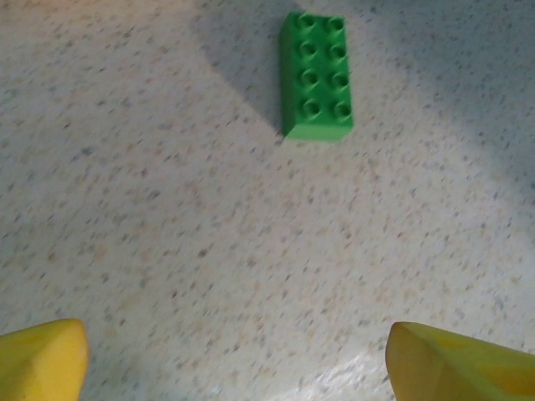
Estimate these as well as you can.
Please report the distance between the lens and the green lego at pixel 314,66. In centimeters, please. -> 18.7
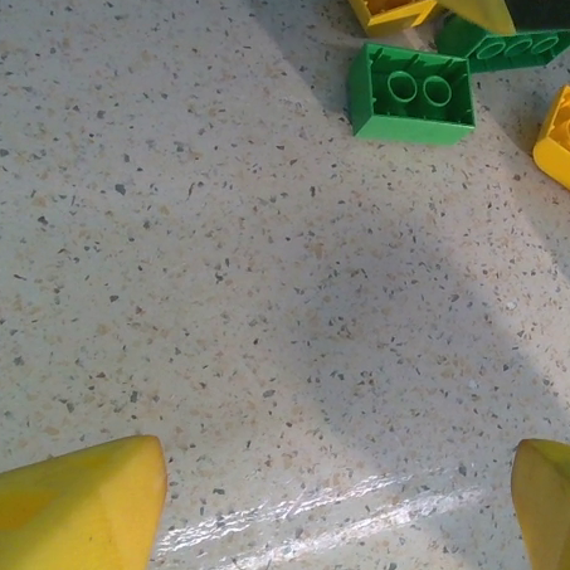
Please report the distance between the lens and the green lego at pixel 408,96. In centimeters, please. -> 19.9
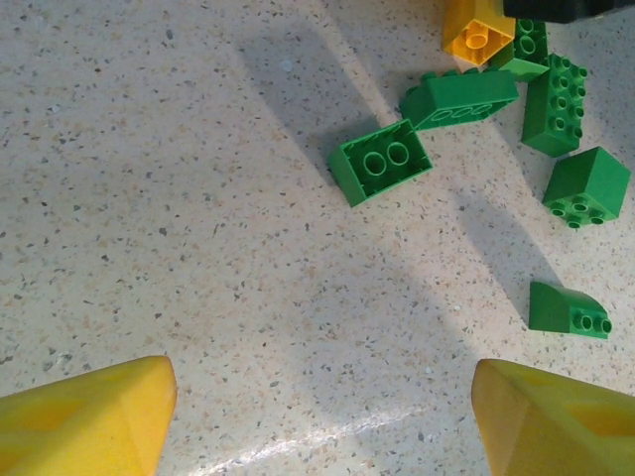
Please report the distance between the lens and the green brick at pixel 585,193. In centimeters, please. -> 23.9
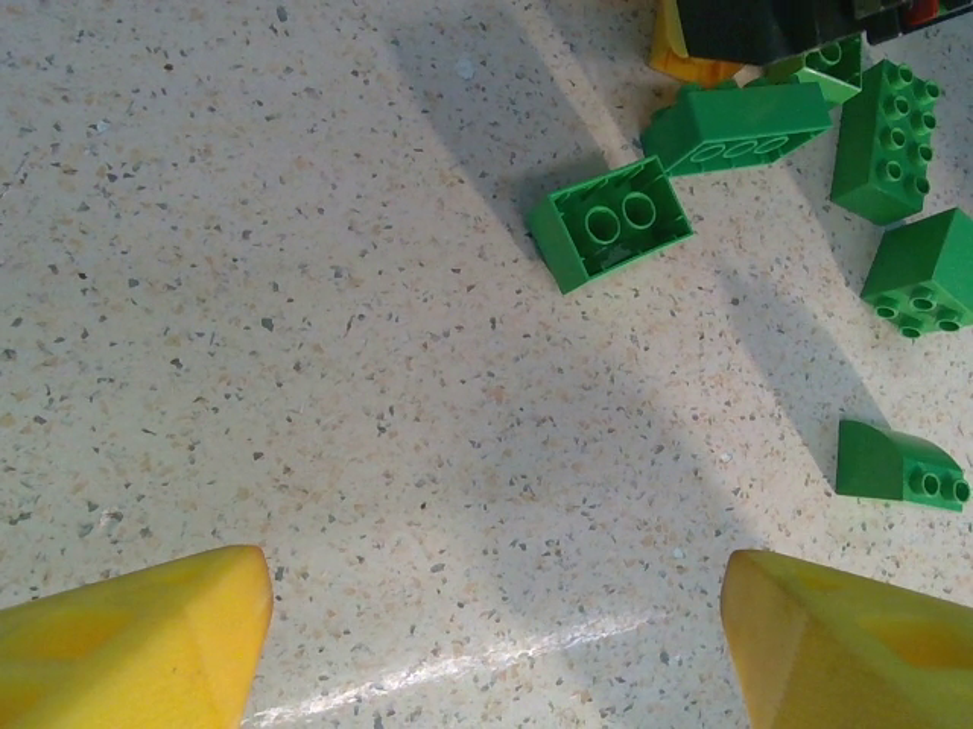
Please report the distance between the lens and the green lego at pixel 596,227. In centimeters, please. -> 20.6
